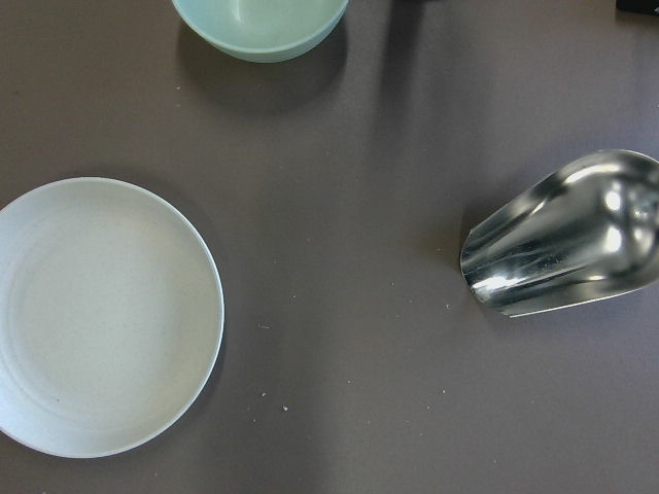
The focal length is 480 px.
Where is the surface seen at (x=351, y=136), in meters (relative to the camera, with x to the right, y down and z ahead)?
(0.016, -0.085, 0.370)

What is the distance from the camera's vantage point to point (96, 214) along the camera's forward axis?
0.372m

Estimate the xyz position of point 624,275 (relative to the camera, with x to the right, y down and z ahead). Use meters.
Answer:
(0.209, 0.021, 0.338)

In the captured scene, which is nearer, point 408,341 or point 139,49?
point 408,341

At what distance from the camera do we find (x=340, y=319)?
0.359 m

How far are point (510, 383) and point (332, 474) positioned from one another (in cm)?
14.7

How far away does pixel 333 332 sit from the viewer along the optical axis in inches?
14.09

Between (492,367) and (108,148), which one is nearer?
(492,367)

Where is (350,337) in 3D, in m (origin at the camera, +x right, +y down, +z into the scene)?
(0.015, 0.069, 0.357)

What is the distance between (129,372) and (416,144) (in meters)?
0.280

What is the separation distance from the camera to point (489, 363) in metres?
0.352

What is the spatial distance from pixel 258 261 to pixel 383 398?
13.9 centimetres

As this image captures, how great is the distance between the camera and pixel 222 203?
370mm

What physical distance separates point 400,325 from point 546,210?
134 mm

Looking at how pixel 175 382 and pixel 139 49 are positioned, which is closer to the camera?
pixel 175 382

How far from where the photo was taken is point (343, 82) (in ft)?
1.227

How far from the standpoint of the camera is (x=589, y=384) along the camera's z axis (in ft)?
1.142

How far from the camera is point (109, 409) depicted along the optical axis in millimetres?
359

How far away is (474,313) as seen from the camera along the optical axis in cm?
35.6

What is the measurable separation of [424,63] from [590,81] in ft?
0.421

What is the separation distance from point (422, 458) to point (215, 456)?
6.01 inches
